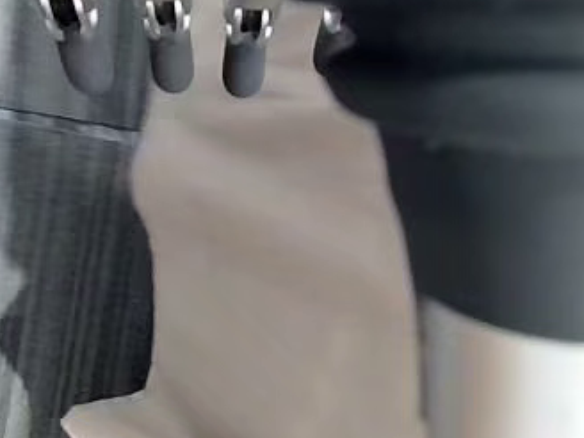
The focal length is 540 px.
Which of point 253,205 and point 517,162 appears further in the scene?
point 253,205

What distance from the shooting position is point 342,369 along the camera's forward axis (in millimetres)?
316

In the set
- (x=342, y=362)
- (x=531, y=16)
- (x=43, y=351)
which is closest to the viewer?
(x=531, y=16)

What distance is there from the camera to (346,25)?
6.0 centimetres

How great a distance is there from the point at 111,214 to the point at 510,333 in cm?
58.8

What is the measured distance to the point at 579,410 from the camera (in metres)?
0.064

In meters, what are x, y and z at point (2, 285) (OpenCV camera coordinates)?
(-0.308, 0.073, 0.544)

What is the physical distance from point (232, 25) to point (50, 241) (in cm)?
49.4

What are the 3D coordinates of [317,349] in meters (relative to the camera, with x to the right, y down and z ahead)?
(0.013, 0.074, 0.323)

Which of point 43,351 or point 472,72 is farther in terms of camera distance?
point 43,351

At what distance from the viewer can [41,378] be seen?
0.597m

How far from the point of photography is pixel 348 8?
0.189 ft

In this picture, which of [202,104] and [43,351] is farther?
[43,351]

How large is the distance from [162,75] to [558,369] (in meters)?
0.145

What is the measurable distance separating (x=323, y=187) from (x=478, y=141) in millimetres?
253

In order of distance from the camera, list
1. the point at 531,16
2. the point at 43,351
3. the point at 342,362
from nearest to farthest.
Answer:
the point at 531,16
the point at 342,362
the point at 43,351

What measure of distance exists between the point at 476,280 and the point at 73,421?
40.5 cm

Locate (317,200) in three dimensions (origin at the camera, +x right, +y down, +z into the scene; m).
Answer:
(0.014, -0.011, 0.310)

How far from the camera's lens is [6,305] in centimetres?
55.2

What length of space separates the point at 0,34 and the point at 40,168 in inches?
5.61

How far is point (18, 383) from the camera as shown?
0.581 meters

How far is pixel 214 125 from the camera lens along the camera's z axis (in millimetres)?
344

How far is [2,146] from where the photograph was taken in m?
0.512
